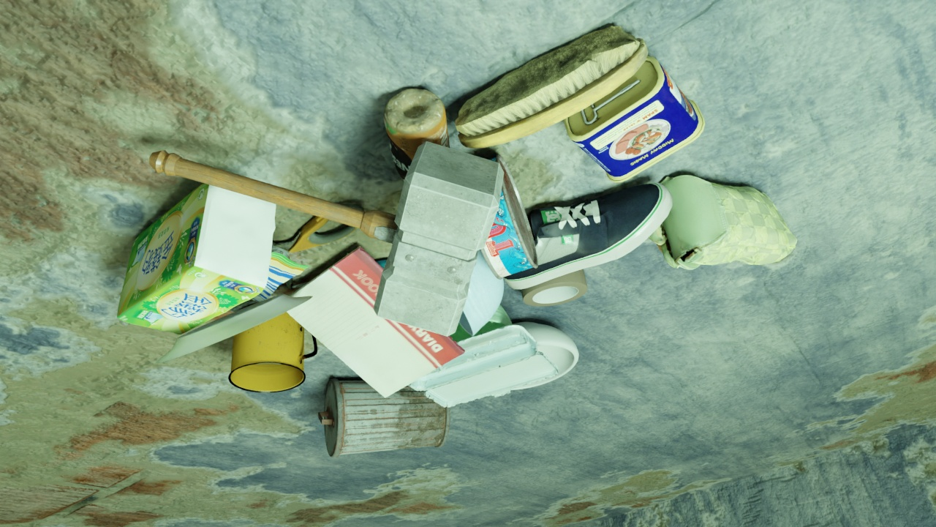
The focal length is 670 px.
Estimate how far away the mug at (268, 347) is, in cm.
93.3
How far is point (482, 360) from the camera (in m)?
0.984
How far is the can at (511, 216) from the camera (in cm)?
73.5
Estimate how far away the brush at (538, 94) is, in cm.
63.8
